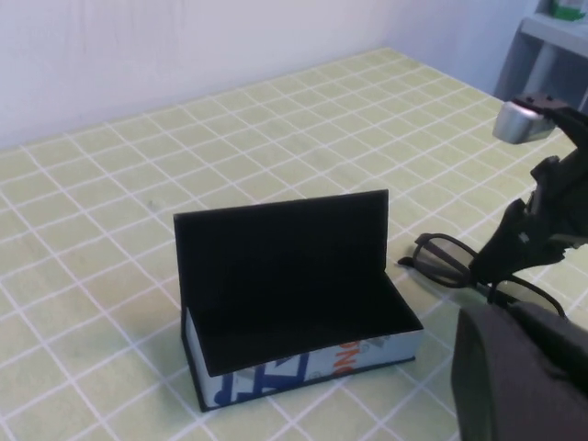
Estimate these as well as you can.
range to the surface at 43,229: 519mm.
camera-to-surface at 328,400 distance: 398mm.
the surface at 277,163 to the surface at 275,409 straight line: 319mm.
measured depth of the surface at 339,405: 395mm.
